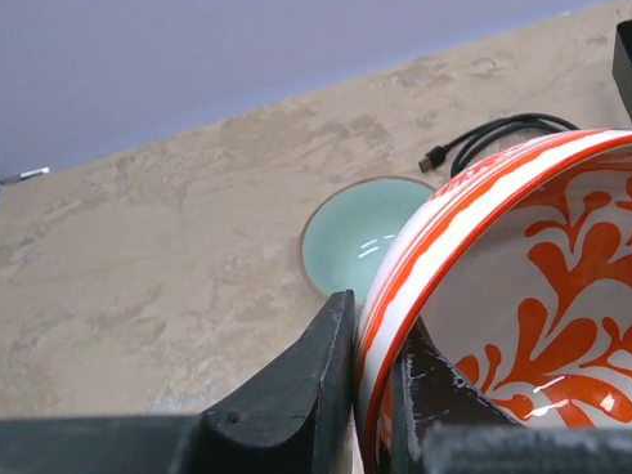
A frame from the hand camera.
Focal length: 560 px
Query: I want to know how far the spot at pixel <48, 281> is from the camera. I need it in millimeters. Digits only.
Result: 581
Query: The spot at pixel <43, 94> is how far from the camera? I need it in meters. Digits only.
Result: 0.649
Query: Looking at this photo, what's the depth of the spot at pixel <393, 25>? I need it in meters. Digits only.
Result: 0.619
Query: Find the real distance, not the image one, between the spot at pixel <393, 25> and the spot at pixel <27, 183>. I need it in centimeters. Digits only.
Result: 46.1
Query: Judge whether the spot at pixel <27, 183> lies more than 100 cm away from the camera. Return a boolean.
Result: false
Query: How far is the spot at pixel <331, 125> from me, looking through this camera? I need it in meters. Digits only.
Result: 0.602
